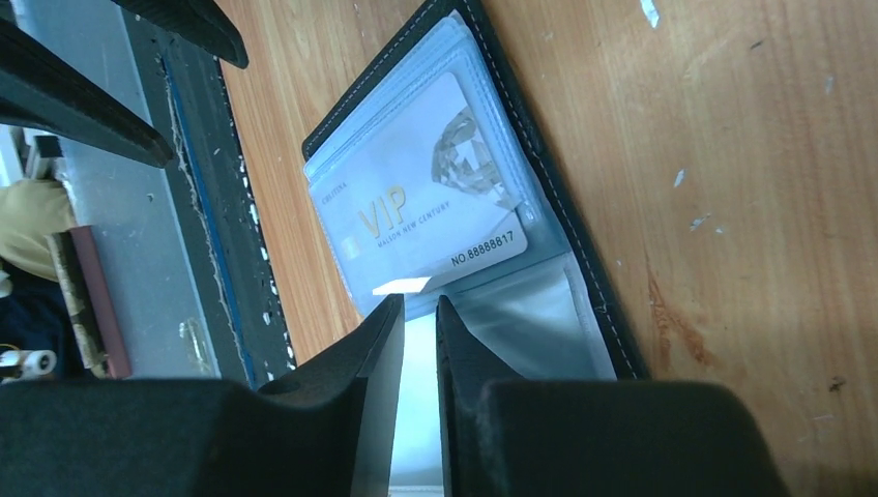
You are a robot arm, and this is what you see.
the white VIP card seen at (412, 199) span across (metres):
0.055
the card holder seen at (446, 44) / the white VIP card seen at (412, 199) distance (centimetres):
4.7
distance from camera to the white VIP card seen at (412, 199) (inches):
5.7
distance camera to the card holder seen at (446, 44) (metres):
0.124
